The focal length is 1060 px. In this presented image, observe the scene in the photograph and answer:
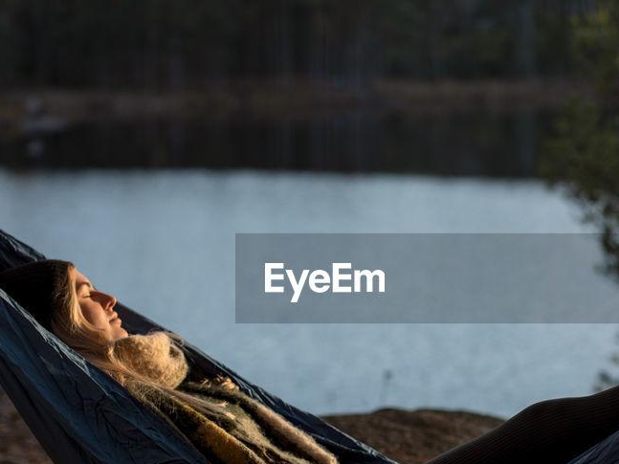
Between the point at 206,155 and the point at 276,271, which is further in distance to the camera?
the point at 206,155

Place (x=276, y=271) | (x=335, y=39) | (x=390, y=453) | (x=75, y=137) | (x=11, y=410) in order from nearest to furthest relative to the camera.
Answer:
(x=390, y=453) → (x=11, y=410) → (x=276, y=271) → (x=75, y=137) → (x=335, y=39)

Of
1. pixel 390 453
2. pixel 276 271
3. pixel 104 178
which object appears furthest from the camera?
pixel 104 178

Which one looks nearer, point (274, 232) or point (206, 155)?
point (274, 232)

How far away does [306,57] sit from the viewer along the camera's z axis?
37217mm

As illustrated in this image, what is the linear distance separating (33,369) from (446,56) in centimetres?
3648

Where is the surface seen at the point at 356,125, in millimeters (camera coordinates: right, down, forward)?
(1205, -2703, 27240)

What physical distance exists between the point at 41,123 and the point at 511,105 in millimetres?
13500

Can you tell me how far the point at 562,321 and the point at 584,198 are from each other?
10.7 feet

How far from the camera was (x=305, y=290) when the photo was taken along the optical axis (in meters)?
10.0

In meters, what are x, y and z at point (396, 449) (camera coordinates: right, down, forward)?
(0.25, 0.64, 3.08)

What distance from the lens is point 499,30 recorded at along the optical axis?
1450 inches

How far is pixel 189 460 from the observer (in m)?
1.71

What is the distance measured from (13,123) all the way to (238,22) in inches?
358

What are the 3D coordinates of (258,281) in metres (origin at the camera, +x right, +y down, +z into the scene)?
(-0.47, 0.47, 10.15)

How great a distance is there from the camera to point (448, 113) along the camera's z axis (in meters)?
30.6

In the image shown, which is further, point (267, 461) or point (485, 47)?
point (485, 47)

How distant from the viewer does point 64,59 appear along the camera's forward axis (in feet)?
112

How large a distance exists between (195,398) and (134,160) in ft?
58.8

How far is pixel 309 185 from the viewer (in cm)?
1574

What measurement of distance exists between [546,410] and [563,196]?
12.2 ft

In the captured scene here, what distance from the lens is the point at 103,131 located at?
87.2 feet

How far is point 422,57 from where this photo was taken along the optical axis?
37651mm
